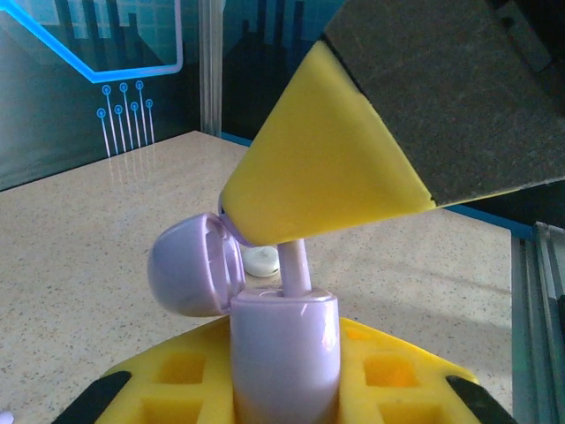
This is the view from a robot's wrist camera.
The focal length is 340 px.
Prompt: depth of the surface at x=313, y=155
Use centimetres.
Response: 6.3 centimetres

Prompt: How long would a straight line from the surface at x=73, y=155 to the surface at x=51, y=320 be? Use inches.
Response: 14.8 inches

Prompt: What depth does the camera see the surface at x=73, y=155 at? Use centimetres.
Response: 61.0 centimetres

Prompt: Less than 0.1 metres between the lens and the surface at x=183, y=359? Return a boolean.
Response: true

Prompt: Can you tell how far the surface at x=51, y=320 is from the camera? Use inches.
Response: 13.1 inches

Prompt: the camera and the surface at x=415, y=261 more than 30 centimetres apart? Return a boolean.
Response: true

